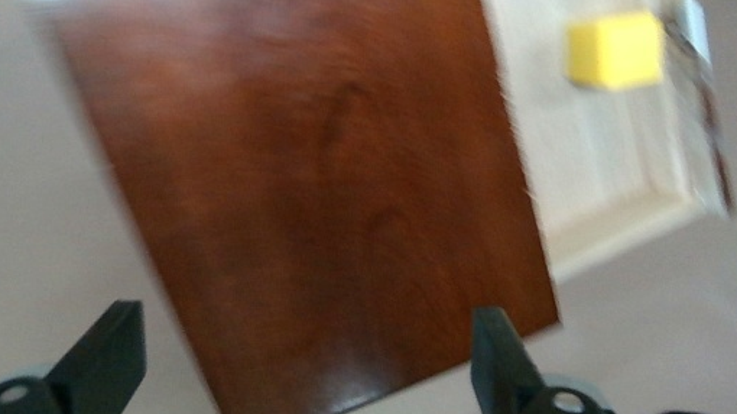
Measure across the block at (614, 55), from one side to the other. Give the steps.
Physical size ≈ 6.1 cm
Edge pixels: (614, 13), (614, 90)
Apparent size = 90 - 13 = 77 px
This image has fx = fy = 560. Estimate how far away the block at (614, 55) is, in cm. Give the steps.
Distance from the camera = focal length * physical size / apparent size = 560 * 6.1 / 77 = 44.4 cm
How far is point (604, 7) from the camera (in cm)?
46.4
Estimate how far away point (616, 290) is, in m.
0.673
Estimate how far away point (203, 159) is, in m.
0.346
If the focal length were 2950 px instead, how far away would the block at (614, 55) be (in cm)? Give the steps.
Distance from the camera = focal length * physical size / apparent size = 2950 * 6.1 / 77 = 233.7 cm
